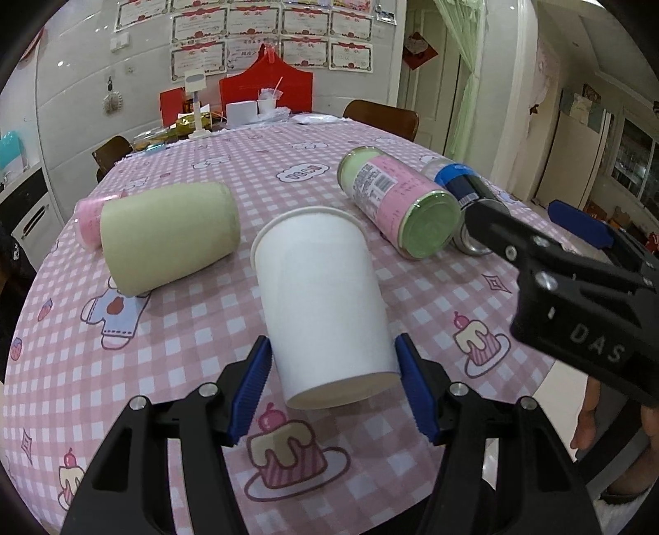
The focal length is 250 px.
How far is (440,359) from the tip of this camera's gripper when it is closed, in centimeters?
7.4

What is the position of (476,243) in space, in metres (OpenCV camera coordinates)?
(0.139, -0.031, 0.215)

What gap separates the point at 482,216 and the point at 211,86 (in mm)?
1302

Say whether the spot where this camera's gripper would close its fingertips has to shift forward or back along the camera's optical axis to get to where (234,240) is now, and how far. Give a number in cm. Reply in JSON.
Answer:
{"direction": "forward", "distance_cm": 4.7}

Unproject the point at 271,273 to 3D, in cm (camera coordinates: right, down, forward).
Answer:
(-2.9, -0.1, 11.8)

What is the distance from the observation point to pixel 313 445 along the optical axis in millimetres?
106

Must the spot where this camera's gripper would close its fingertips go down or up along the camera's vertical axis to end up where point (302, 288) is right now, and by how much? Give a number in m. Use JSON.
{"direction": "up", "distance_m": 0.029}

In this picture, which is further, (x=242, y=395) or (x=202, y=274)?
(x=202, y=274)

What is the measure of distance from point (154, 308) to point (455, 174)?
12.60 inches

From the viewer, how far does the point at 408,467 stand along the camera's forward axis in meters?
0.097

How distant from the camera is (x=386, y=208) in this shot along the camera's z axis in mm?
197

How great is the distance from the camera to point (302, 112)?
91.8cm

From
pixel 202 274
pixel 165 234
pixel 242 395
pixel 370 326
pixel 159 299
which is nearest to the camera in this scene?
pixel 242 395

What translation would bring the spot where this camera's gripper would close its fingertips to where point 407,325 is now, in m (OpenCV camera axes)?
(0.052, -0.001, 0.035)

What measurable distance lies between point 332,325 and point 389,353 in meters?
0.026

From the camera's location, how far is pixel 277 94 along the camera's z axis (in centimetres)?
74.2

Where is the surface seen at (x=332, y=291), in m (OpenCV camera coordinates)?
(0.000, 0.006, 0.105)

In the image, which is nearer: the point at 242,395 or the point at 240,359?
the point at 242,395

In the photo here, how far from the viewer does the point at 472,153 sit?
5.956ft

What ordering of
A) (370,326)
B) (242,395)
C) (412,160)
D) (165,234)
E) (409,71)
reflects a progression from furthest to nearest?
(409,71) → (412,160) → (165,234) → (370,326) → (242,395)

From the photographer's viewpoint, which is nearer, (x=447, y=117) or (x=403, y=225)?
(x=403, y=225)

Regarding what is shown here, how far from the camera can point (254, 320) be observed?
16.2cm

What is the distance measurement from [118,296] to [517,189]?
3.430 m

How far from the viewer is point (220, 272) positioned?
0.193 metres

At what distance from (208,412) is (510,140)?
2.363 m

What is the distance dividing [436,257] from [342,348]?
0.552 ft

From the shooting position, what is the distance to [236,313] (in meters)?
0.165
